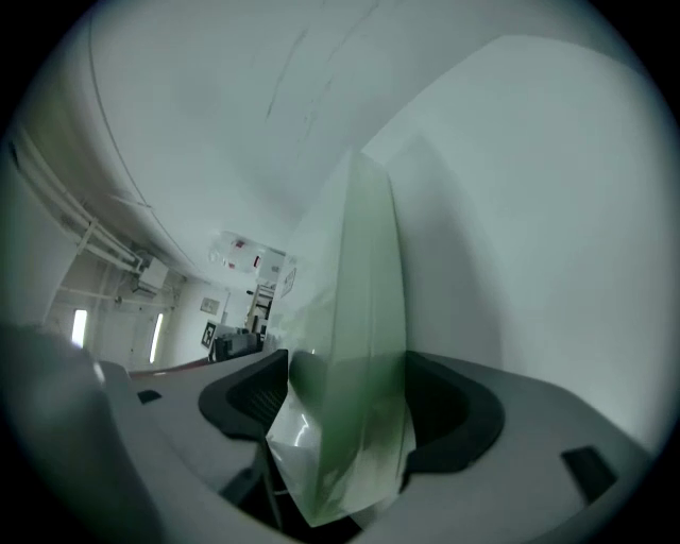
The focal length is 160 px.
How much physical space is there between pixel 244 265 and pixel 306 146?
1.128 meters

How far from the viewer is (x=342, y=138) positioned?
461mm

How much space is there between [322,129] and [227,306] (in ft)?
18.190

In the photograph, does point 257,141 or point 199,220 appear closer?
point 257,141

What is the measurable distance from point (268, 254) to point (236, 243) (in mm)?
298

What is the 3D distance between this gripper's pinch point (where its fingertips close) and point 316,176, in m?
0.708

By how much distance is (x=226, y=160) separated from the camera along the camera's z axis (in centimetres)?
55.7

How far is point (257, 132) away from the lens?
44.3cm

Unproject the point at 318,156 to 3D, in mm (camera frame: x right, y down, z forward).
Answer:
(-86, -438, 540)

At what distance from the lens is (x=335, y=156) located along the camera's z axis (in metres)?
0.533

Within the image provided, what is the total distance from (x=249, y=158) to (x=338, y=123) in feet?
1.357

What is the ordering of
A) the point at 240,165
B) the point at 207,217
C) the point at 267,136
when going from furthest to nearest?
the point at 207,217, the point at 240,165, the point at 267,136

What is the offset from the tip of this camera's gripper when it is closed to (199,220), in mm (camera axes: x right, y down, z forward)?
(-1161, -464, 933)

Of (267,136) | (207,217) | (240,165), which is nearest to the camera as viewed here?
(267,136)

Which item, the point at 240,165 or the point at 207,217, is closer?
the point at 240,165

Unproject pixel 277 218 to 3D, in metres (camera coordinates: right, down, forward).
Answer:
(-0.395, -0.326, 0.945)

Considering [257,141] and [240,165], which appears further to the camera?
[240,165]

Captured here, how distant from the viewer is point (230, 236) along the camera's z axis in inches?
47.90

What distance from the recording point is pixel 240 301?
464.0 centimetres

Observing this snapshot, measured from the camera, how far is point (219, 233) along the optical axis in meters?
1.215

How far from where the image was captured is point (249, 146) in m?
0.496

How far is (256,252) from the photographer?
4.385ft

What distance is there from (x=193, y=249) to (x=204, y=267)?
3.251 feet

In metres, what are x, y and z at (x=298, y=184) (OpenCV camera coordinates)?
(-0.199, -0.402, 0.685)

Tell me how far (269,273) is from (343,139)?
1165mm
